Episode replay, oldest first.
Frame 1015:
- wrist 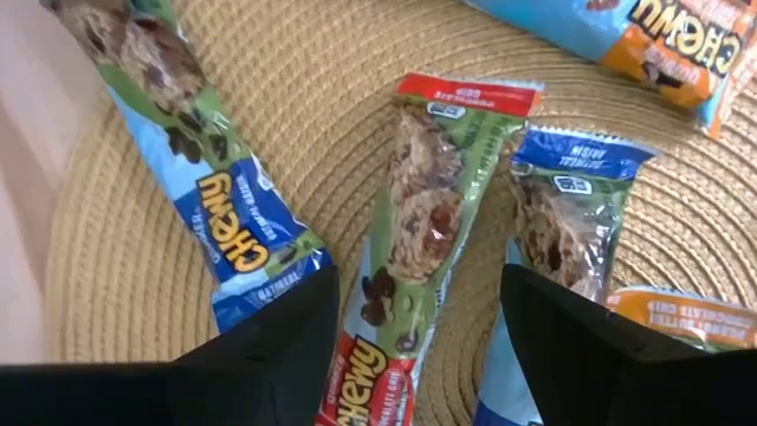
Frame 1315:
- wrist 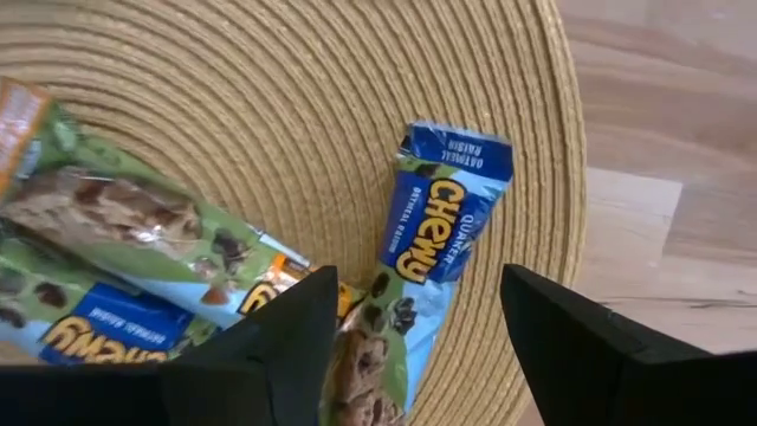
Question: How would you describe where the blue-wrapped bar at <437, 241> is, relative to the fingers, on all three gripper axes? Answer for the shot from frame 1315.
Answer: right by 0.009 m, up by 0.001 m and forward by 0.023 m

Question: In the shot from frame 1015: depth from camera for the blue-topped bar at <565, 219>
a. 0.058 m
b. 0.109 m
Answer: b

